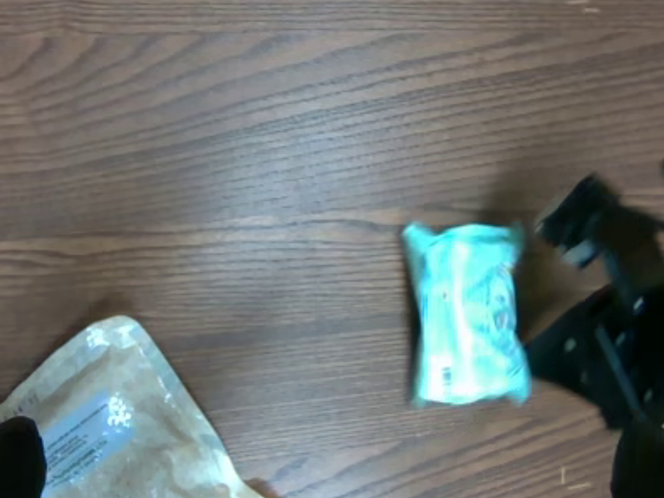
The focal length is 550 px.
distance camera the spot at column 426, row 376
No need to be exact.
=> 0.37m
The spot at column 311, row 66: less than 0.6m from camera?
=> Yes
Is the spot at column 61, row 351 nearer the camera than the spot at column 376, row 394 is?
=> Yes
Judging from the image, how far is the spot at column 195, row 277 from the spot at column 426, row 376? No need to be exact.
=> 0.17m
